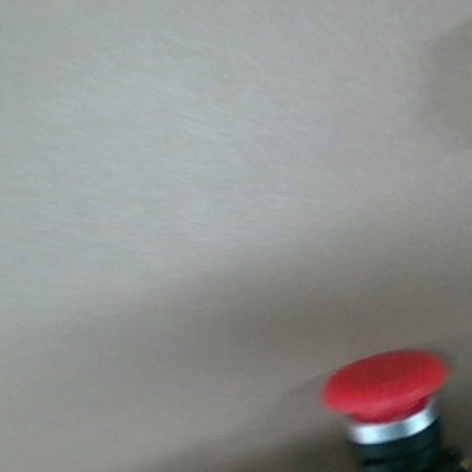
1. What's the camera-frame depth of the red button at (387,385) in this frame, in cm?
21.8 centimeters
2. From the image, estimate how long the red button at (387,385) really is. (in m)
0.038 meters
